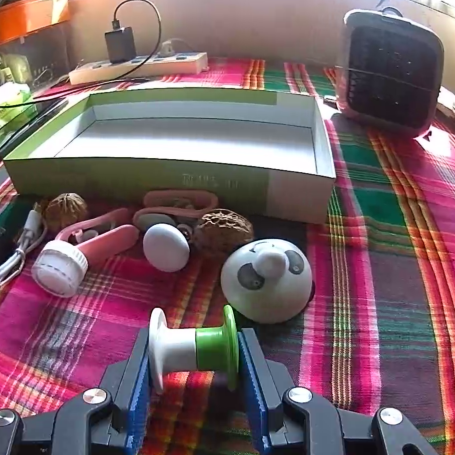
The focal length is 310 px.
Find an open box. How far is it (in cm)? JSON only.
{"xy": [175, 149], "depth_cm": 24.8}
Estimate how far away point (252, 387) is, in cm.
8.6
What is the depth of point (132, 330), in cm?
14.1
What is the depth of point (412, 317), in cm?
12.9
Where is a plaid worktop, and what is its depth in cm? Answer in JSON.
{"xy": [421, 275], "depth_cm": 14.6}
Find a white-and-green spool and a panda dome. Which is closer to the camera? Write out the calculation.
White-and-green spool: pixel (193, 345), depth ≈ 10.5 cm
Panda dome: pixel (268, 280), depth ≈ 13.3 cm
Depths: 10.5 < 13.3
Closer to the camera: white-and-green spool
